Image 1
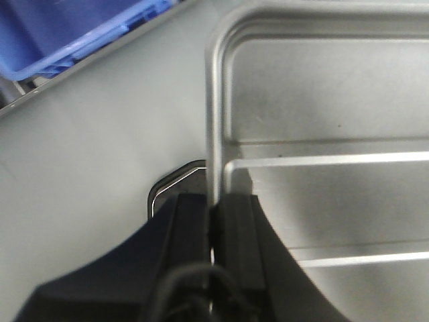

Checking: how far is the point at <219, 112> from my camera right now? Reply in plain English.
The depth is 12 centimeters.
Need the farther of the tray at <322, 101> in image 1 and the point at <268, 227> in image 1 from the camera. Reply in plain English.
It's the tray at <322, 101> in image 1.
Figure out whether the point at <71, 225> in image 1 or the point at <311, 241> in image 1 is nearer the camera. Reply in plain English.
It looks like the point at <311, 241> in image 1 is nearer.
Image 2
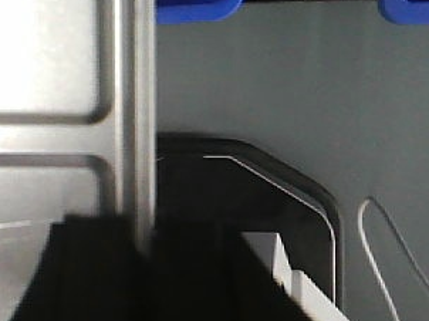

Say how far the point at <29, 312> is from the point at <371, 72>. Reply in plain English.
92 centimeters
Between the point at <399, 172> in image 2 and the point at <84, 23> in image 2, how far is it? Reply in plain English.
It's about 88 centimeters.
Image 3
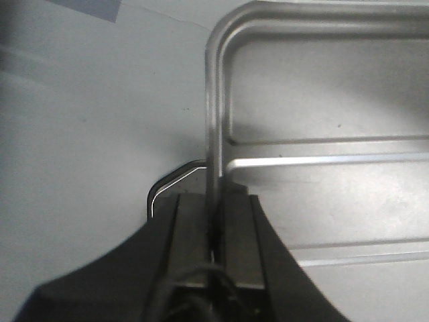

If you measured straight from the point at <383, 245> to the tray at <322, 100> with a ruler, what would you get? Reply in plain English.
Around 7 centimeters, point to point.
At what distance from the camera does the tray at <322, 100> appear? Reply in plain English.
I'd estimate 14 centimeters.
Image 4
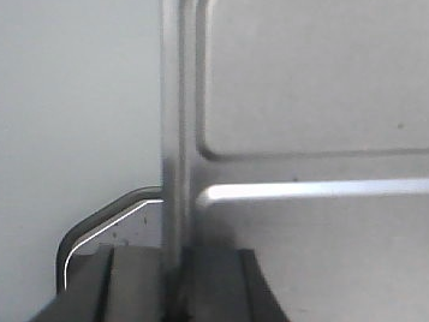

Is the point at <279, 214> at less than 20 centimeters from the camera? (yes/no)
Yes
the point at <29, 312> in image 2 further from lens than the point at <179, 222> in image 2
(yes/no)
No
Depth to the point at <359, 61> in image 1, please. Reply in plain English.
13 centimeters.
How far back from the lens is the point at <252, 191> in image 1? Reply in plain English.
It's 14 centimeters away.
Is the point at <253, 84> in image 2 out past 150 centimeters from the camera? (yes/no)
No
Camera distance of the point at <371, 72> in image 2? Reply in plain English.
Close to 97 centimeters.
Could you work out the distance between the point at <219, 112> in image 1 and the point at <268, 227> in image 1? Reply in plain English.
The distance is about 5 centimeters.
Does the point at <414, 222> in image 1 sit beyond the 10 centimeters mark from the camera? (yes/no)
Yes
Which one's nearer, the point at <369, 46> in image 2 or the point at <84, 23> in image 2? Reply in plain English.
The point at <84, 23> in image 2, it seems.
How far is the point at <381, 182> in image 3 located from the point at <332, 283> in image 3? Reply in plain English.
Close to 5 centimeters.
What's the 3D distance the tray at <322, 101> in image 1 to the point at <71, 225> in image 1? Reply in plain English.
Around 91 centimeters, point to point.
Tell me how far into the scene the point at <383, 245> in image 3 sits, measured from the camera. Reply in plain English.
15 centimeters, roughly.
